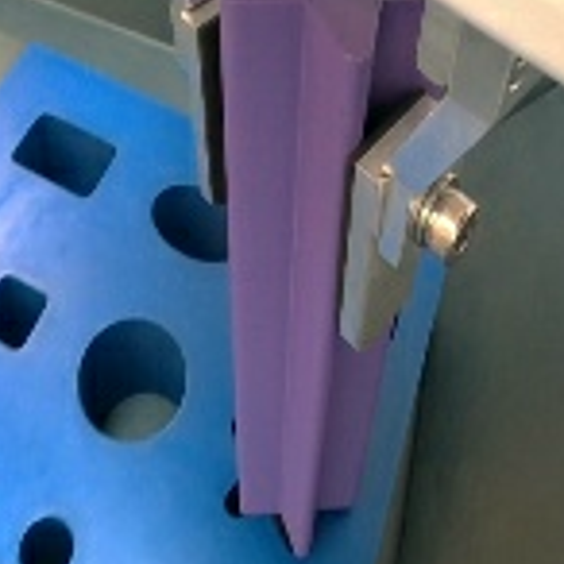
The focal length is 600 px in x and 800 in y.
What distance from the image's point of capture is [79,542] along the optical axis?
20.7cm

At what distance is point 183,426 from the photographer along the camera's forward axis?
0.232m

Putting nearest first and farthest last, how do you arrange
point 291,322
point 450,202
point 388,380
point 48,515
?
point 450,202, point 291,322, point 48,515, point 388,380

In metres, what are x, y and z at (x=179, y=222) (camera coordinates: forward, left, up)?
(0.300, 0.051, 0.022)

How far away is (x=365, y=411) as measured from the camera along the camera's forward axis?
180 mm

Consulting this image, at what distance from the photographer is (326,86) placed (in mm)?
121

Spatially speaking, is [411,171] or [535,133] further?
[535,133]

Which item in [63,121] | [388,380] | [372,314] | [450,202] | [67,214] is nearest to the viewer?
[450,202]

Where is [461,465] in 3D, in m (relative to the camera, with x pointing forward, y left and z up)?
(0.262, -0.079, -0.061)

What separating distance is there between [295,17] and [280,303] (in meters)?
0.057

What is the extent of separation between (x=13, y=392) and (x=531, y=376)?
21.5cm

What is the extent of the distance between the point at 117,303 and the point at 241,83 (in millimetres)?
144

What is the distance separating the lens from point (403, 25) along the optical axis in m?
0.117

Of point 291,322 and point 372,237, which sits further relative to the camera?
point 291,322

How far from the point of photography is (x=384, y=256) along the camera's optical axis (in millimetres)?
124

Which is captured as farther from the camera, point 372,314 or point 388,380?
point 388,380

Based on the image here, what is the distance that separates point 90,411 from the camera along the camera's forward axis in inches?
9.87

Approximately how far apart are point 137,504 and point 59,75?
0.178 meters

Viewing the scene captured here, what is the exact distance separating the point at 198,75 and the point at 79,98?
7.46 inches

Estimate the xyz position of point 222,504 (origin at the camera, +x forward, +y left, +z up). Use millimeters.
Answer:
(219, 22, -62)

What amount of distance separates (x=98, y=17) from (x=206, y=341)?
23.9 centimetres

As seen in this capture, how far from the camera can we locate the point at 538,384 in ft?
0.837

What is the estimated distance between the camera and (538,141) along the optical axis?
13.20 inches
